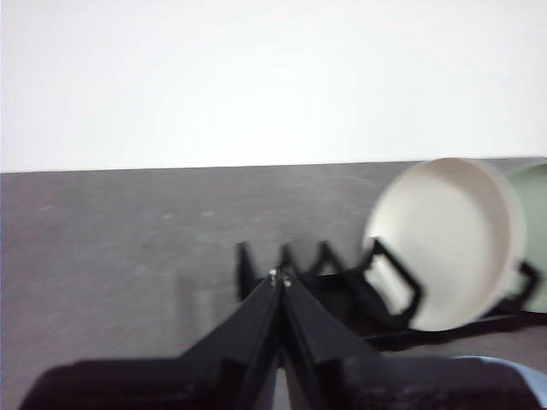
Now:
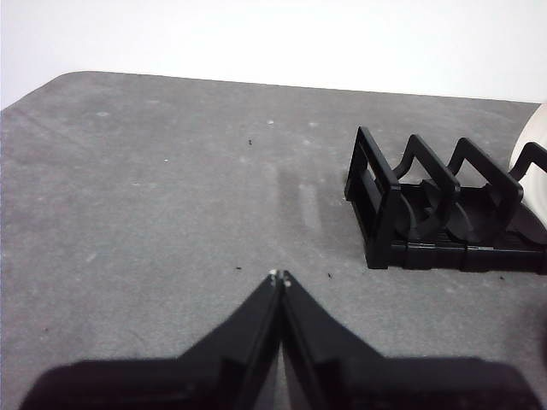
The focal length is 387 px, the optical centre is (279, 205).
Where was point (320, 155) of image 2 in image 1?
[214, 250]
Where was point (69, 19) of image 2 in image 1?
out of view
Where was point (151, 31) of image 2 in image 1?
[37, 131]
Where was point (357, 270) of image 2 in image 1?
hidden
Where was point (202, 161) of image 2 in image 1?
[99, 279]
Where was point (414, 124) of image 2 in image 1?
[296, 201]
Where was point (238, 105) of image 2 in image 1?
[134, 200]
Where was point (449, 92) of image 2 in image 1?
[326, 160]
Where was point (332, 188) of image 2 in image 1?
[224, 289]
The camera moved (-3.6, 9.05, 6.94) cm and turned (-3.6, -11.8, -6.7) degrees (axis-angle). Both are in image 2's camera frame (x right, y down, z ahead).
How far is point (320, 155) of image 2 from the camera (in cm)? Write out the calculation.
Match in image 1: (214, 250)
Lens distortion: small
Corrected for the turn = (214, 250) rotated by (3.6, 11.8, 6.7) degrees = (291, 222)
Shift in y = 222 - 155 = 67 px
Pixels from centre = 222 - 205 = 17 px
Depth = (focal length * move down - pixels from centre * move ahead) / shift = (387 * 9.05 - 17 * 6.94) / 67 = (3502.35 - 117.98) / 67 = 3384.37 / 67 = 50.5 cm
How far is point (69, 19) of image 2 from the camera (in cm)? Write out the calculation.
Match in image 1: out of view, so can't triangulate
Estimated depth: about 67.8 cm
